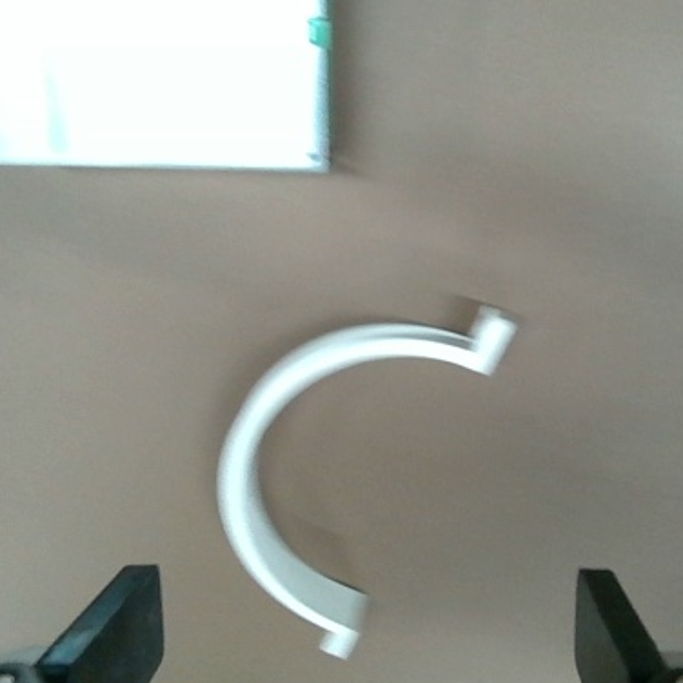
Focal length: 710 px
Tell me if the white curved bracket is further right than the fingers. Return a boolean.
False
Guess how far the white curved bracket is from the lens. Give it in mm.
Around 359 millimetres
